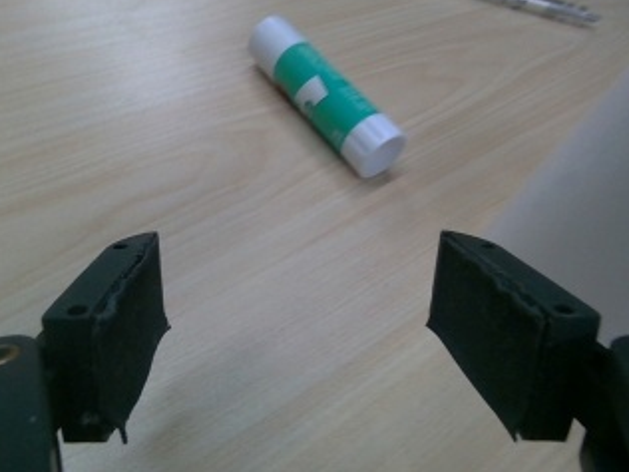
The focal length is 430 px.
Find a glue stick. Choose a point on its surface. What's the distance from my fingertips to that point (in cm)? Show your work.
Where the fingertips would meet: pixel (296, 257), depth ~ 11.2 cm
Glue stick: pixel (363, 136), depth ~ 18.4 cm
Forward = object depth - fingertip depth = 18.4 - 11.2 = 7.2 cm
Right of the fingertips ~ 3.6 cm
Down from the fingertips ~ -4.8 cm
Total distance = sqrt(forward**2 + right**2 + down**2) = sqrt(7.2**2 + 3.6**2 + (-4.8)**2) = 9.4 cm
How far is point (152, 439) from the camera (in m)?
0.128
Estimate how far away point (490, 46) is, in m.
0.279
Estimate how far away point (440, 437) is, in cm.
13.9
